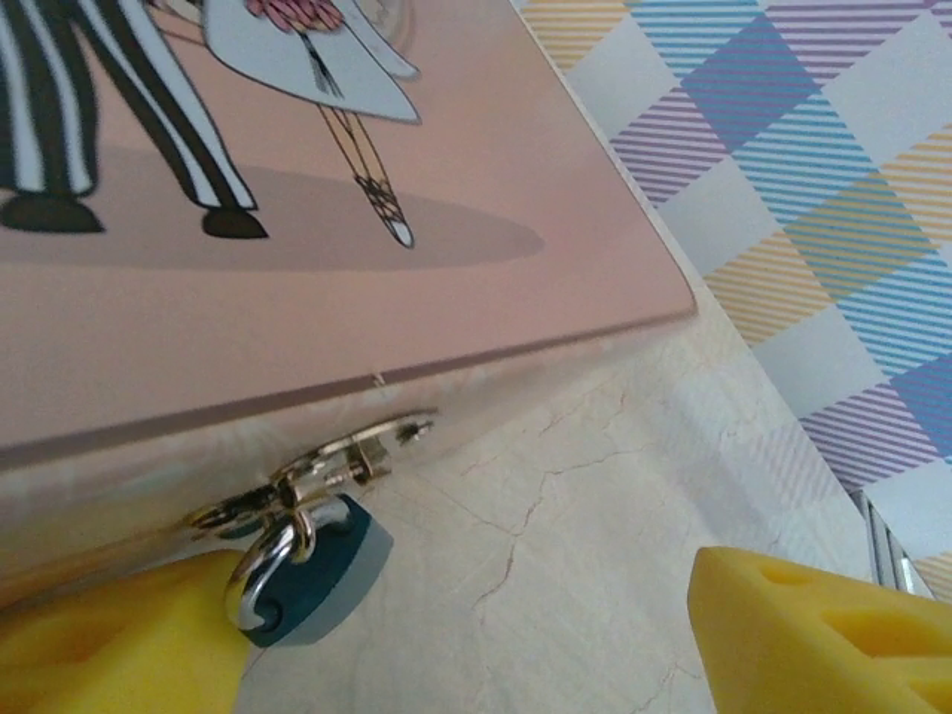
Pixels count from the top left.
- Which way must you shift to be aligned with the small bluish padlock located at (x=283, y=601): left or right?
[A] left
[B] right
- [A]
